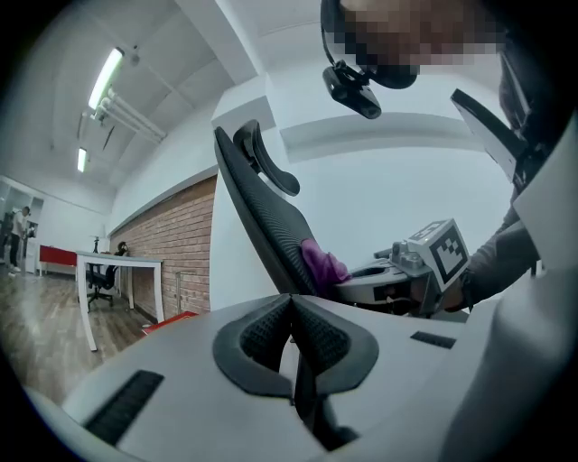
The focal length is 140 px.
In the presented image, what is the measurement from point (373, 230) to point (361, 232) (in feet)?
0.198

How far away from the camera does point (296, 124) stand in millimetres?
713

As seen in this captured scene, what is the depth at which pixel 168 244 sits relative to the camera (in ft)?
3.596

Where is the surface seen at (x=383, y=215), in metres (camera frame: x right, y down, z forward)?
(0.490, -0.071, 0.604)

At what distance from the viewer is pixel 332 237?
65.5 cm

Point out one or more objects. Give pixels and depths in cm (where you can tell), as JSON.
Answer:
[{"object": "white desk", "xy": [117, 262]}, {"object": "brick wall", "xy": [172, 253], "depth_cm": 105.0}, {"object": "cloth", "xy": [321, 263]}]

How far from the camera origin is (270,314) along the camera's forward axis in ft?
0.259

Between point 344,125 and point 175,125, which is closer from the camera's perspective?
point 344,125

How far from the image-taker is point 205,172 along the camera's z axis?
92.9 cm

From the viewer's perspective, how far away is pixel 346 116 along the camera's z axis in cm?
60.3

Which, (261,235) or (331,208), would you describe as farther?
(331,208)

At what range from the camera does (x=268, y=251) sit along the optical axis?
0.142m

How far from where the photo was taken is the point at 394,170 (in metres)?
0.635

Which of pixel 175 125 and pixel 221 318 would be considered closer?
pixel 221 318

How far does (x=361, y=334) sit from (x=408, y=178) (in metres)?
0.926

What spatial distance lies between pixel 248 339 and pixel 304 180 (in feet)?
2.662

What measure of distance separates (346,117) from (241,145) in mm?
668

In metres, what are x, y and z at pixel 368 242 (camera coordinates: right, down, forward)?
(0.392, 0.063, 0.598)
